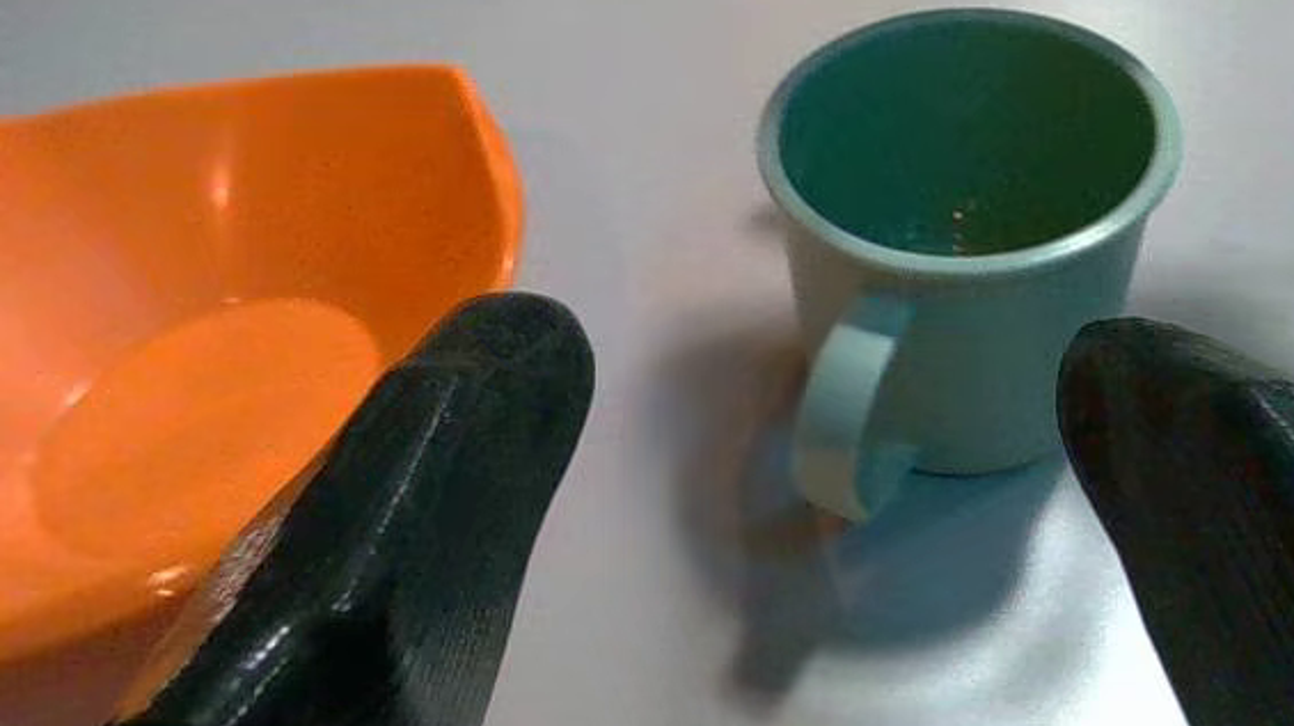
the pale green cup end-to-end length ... 4.2 inches
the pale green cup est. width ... 2.7 inches
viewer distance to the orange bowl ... 10.8 inches
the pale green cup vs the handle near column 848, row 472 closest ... the handle
